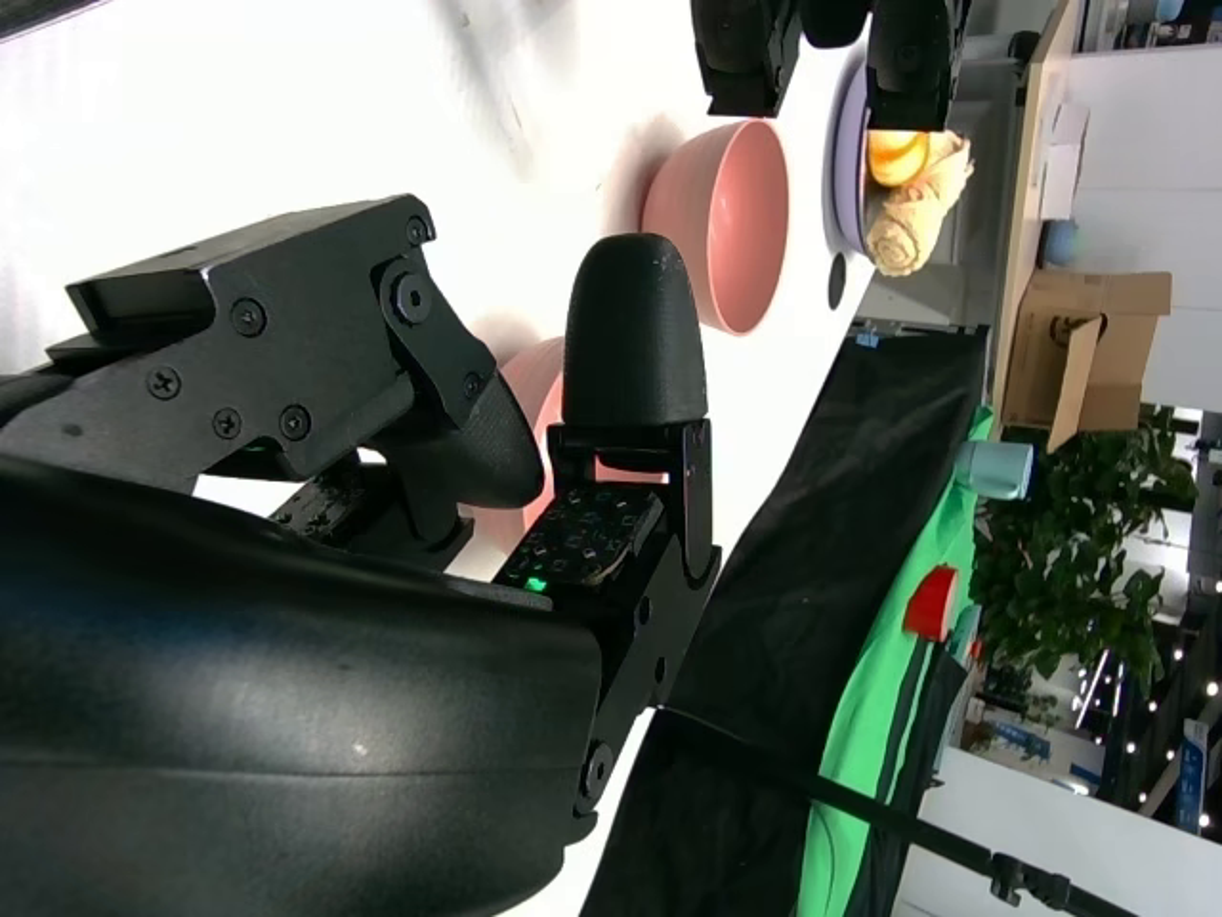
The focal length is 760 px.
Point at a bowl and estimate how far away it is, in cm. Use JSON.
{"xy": [732, 268], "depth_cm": 46.4}
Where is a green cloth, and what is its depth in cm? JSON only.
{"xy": [863, 725], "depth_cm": 75.7}
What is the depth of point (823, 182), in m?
0.634
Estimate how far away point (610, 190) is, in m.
0.400
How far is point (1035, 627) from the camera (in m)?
2.639
